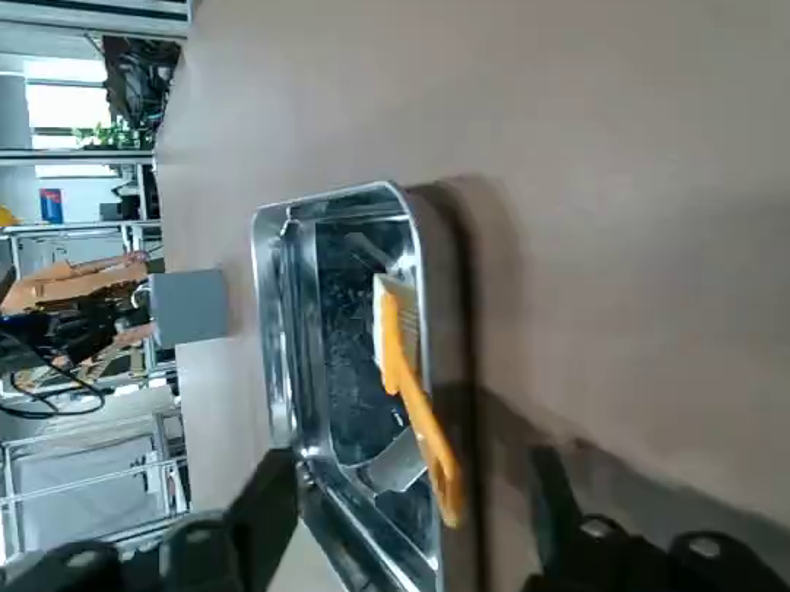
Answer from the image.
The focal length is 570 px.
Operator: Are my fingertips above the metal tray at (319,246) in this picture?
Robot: No.
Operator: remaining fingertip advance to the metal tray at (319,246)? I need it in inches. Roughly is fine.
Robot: 8 in in the pointing direction.
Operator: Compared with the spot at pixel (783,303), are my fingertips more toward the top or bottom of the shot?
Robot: The fingertips are nearer the bottom of the shot than the spot at pixel (783,303).
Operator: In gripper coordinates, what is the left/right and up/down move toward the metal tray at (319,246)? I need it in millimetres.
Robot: Move the gripper 70 mm left and 43 mm up.
